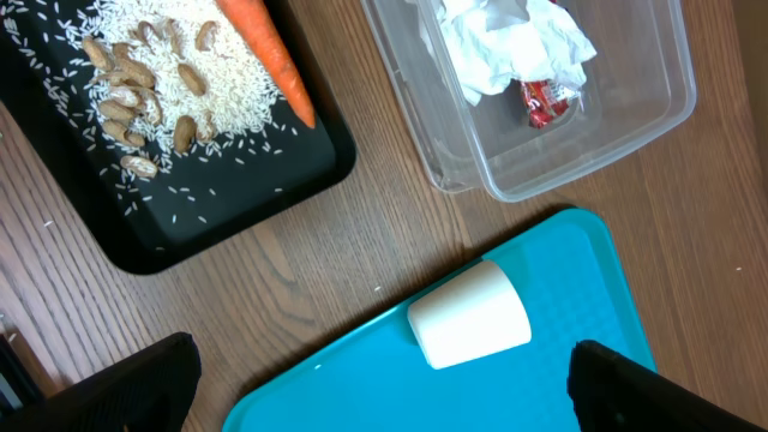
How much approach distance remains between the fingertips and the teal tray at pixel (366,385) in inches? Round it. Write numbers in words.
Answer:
Seven inches
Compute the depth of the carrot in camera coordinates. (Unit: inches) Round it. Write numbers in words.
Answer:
Eleven inches
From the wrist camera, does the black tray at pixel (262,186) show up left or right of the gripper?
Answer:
Left
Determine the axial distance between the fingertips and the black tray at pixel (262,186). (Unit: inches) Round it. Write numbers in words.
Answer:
Nine inches
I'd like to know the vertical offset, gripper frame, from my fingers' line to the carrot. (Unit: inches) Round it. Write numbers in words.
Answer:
Three inches up
